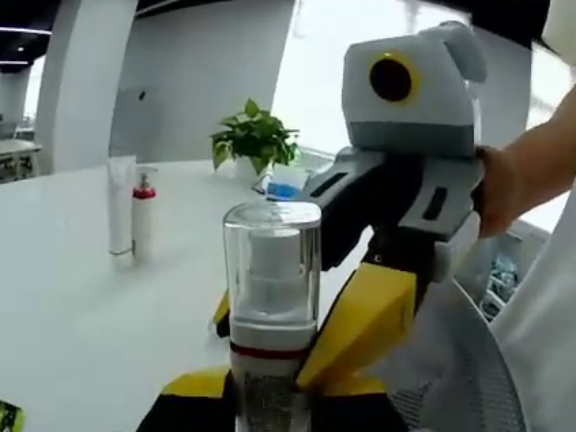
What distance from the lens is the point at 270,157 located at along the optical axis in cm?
121.8

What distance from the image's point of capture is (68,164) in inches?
86.00

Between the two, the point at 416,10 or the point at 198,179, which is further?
the point at 416,10

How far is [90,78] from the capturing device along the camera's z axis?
207.8 cm

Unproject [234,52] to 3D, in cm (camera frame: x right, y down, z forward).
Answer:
(-53.0, -174.1, 266.2)

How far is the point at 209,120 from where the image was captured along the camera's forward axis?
9.422ft

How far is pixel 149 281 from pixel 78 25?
2835 mm

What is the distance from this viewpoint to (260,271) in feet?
0.246

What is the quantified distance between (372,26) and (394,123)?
113.92 inches

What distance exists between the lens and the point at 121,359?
0.245 m

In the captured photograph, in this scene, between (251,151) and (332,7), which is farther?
(332,7)

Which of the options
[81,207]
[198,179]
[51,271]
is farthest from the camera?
[198,179]

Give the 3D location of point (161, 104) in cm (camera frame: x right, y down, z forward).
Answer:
(-146.4, -134.2, 298.0)

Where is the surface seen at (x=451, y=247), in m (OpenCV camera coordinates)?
(0.059, 0.010, 0.091)

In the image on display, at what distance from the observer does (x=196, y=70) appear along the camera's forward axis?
2801 millimetres

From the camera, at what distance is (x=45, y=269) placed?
1.113 ft

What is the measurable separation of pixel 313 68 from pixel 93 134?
90.49 inches

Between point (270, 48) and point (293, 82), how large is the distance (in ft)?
1.494

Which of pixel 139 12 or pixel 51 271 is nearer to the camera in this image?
pixel 51 271

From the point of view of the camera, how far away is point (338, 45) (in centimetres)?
241.2

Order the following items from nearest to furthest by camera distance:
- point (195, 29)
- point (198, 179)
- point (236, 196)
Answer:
point (236, 196)
point (198, 179)
point (195, 29)

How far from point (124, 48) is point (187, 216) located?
2772mm

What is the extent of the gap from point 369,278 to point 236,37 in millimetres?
3249
